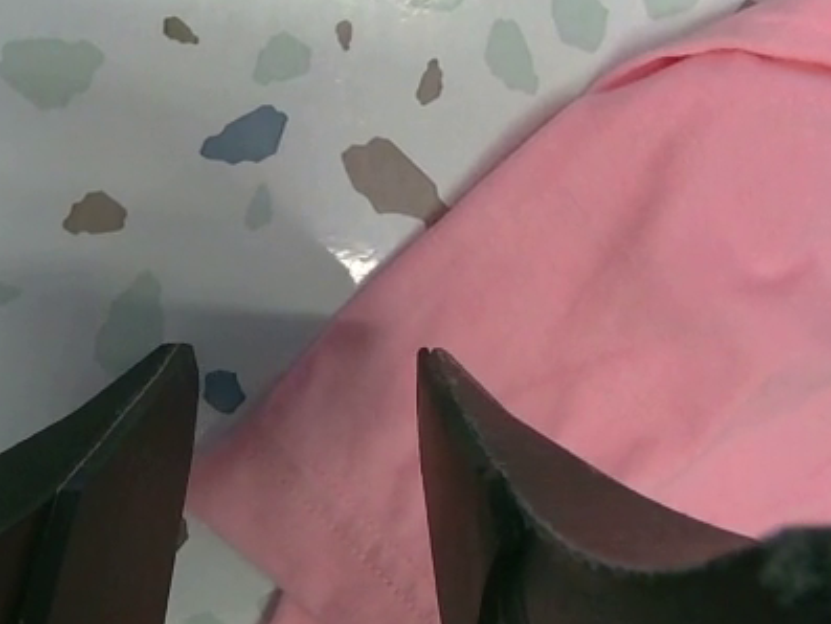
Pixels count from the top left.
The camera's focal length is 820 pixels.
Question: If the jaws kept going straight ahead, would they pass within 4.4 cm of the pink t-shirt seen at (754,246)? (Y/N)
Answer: N

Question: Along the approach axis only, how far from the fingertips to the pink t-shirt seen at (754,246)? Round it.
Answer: Approx. 4 cm

